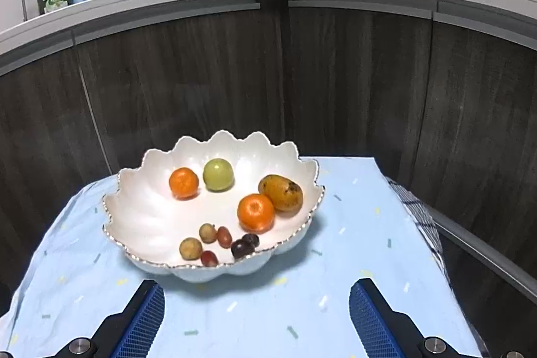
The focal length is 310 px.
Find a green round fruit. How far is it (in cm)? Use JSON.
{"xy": [218, 174], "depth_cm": 44.6}
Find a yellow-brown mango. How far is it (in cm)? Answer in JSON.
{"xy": [280, 194], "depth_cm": 37.1}
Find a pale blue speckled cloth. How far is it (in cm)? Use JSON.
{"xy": [252, 356], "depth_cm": 26.1}
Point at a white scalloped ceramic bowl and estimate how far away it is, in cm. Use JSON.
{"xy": [147, 216], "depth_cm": 41.6}
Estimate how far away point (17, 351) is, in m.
0.24
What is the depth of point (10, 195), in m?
0.47
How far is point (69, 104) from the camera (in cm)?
47.3
